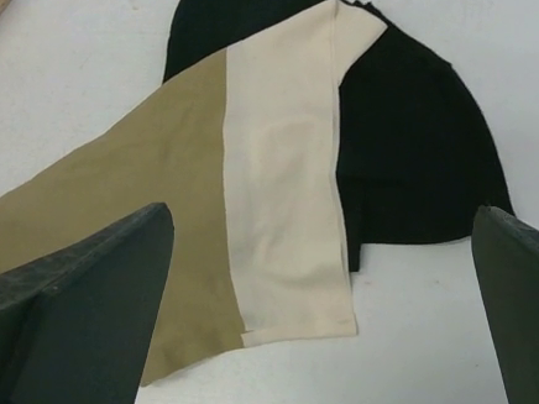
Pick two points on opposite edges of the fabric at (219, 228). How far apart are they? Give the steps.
Actual span ≈ 19.0 cm
Opposite edges: (136, 108), (295, 337)
Apparent span = √((295 - 136)² + (337 - 108)²) = 279 px
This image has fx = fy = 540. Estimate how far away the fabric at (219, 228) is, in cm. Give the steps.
Distance = focal length · actual span / apparent span = 540 · 19.0 / 279 = 36.8 cm
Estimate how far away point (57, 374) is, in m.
0.09
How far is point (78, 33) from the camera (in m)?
0.41
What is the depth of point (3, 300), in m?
0.08
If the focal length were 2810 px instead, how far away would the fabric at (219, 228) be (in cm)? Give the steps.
Distance = focal length · actual span / apparent span = 2810 · 19.0 / 279 = 191.4 cm
